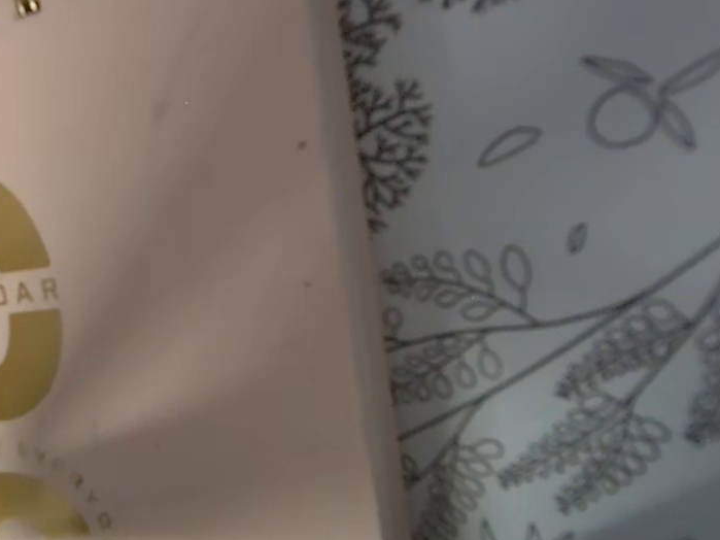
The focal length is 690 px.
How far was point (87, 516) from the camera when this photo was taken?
0.10 m

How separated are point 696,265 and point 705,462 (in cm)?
2.0

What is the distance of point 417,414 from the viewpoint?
0.310 feet

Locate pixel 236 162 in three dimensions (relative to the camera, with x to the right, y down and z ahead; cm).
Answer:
(-1.5, -1.2, 7.9)

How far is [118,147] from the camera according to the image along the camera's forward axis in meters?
0.08

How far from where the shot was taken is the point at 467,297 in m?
0.09

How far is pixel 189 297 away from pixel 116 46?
30 millimetres

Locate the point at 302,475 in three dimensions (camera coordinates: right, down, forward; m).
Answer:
(-0.008, 0.024, 0.086)

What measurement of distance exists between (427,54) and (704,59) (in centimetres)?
2.5

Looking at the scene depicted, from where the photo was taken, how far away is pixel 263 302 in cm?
8.2

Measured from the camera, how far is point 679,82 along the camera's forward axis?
80 mm

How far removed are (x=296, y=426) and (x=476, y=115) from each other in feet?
0.13

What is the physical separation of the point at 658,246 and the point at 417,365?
2.8 centimetres

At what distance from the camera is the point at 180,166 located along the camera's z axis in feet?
0.27

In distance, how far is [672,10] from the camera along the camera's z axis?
0.08 meters

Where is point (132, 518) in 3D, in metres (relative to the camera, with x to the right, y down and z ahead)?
(-0.032, 0.033, 0.094)

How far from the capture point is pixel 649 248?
0.08 m
